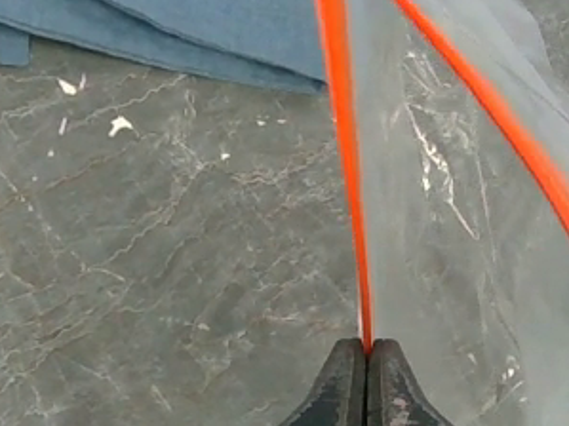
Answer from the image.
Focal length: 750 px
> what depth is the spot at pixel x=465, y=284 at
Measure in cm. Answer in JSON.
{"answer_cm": 36.2}
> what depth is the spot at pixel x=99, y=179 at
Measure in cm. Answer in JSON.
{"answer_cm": 31.3}
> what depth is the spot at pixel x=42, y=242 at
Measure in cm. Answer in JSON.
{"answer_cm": 29.6}
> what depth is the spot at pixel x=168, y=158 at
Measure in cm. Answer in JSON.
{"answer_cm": 32.8}
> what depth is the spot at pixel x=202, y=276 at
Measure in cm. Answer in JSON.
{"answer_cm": 31.8}
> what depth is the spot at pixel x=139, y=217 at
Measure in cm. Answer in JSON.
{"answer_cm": 31.5}
